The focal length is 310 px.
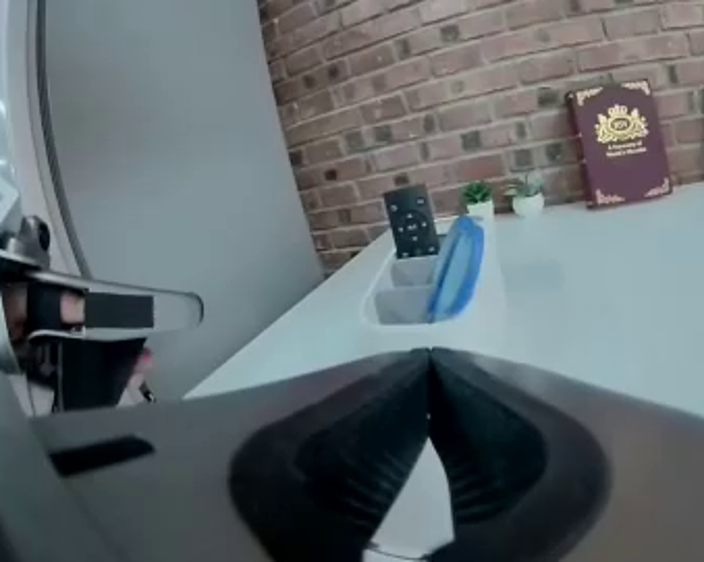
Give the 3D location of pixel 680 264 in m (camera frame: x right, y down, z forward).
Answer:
(0.366, 0.007, 0.240)

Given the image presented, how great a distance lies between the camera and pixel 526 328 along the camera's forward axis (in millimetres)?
285

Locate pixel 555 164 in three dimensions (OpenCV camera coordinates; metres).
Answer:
(0.405, -0.221, 0.508)

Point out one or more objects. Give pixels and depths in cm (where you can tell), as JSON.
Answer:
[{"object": "blue case", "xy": [453, 266]}, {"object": "container", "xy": [397, 295], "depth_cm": 25.9}]

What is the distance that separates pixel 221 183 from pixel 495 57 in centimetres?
60.2

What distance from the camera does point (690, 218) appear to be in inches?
11.38

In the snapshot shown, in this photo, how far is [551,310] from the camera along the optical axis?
0.955ft

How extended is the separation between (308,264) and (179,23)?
595 millimetres

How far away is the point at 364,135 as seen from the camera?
685 mm

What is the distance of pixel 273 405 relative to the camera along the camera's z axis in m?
0.078

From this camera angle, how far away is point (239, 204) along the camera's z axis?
24.85 inches

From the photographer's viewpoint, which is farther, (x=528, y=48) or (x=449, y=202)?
(x=449, y=202)

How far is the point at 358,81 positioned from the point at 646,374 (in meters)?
0.735

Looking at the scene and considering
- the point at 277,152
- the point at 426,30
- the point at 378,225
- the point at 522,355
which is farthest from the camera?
the point at 378,225

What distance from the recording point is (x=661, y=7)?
246 millimetres

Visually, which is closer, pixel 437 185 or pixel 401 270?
pixel 401 270

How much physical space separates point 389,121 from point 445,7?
0.924 feet

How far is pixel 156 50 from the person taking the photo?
441 millimetres
